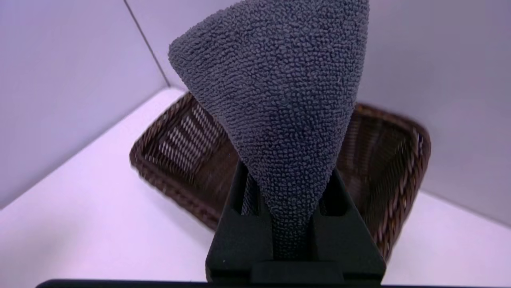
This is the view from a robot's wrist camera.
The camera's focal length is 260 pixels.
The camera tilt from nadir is 42°.
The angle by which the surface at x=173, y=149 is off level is 76°.
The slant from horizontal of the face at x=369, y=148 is 85°.
